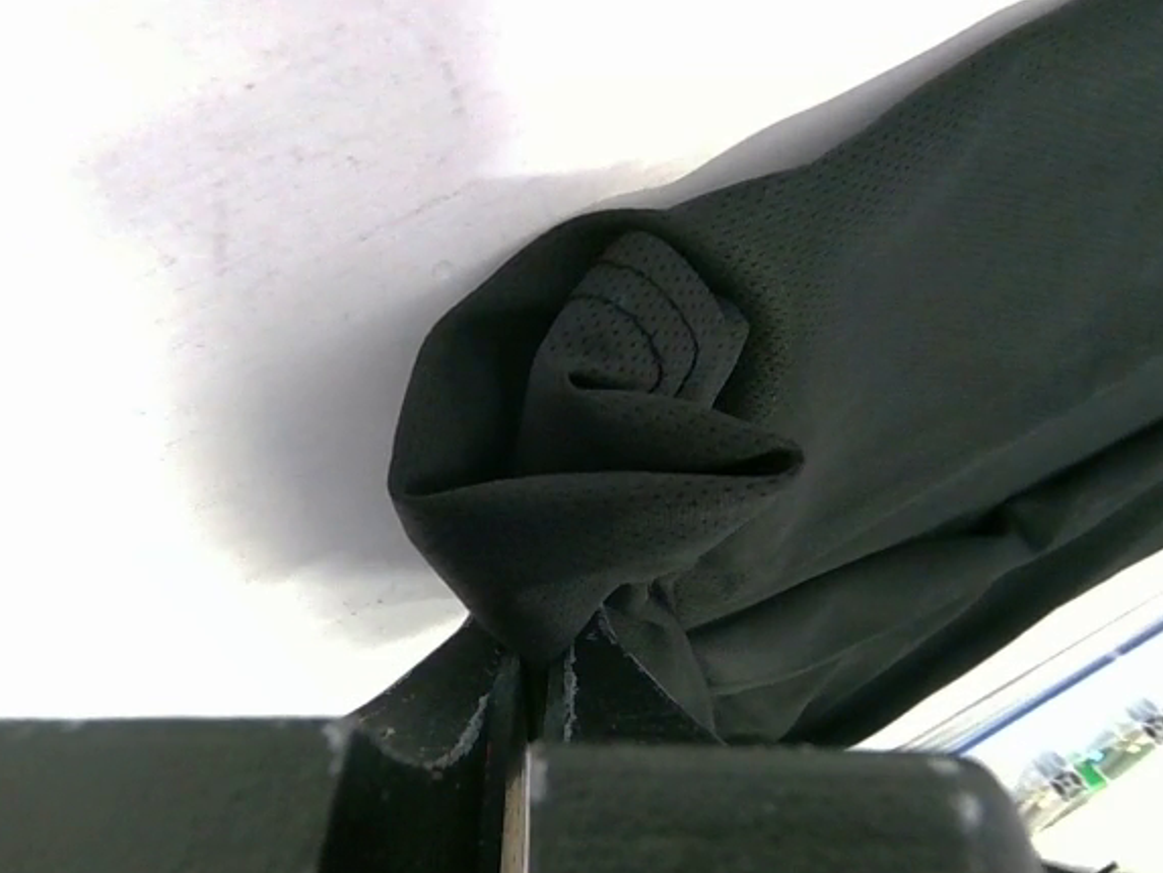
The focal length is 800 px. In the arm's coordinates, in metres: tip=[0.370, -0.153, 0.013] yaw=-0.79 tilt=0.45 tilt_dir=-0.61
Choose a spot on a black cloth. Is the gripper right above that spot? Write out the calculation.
Black cloth: pixel (818, 423)
Where the gripper would land: (541, 565)
Gap right in the image ≈ 0.050 m
Gap up in the image ≈ 0.026 m
Image right, in the arm's axes = (cos(yaw), sin(yaw)) = (cos(-0.79), sin(-0.79)) = (0.704, -0.710)
Image up, in the arm's axes = (-sin(yaw), cos(yaw)) = (0.710, 0.704)
Move = gap right × image right + gap up × image up = 0.050 × (0.704, -0.710) + 0.026 × (0.710, 0.704) = (0.054, -0.017) m
Target = tip + move = (0.370, -0.153) + (0.054, -0.017) = (0.424, -0.170) m
Length of the move = √(0.054² + (-0.017)²) = 0.057 m
Lined up (within 0.02 m)? 0.057 ≥ 0.02, so no
